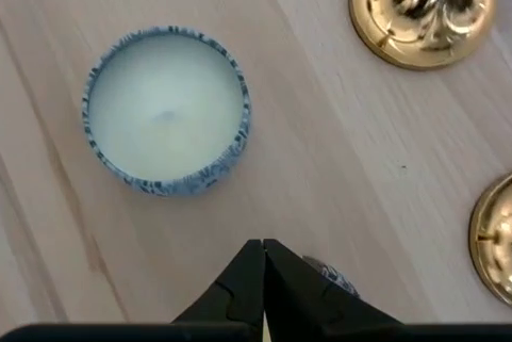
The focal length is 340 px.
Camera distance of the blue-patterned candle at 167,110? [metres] 0.127
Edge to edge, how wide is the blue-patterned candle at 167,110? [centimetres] 6.1
